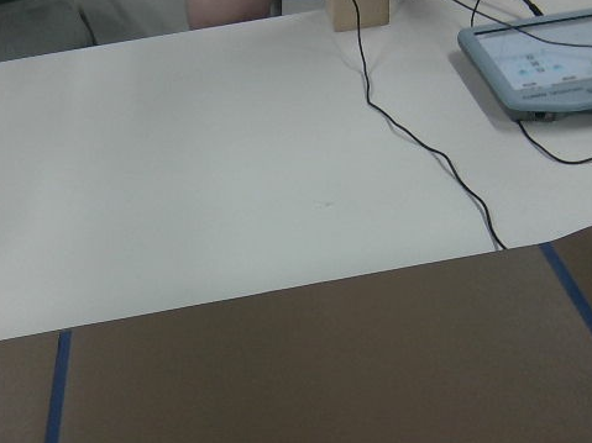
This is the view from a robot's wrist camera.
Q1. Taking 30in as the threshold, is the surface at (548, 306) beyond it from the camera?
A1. No.

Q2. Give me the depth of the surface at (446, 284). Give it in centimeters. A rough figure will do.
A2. I'd say 46cm.

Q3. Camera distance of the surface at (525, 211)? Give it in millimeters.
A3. Approximately 646mm.

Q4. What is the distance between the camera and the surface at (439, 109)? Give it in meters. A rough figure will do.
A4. 0.79m or so.

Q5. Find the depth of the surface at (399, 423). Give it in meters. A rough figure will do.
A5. The camera is 0.38m from the surface at (399, 423).

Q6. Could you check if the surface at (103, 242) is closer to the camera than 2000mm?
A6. Yes.

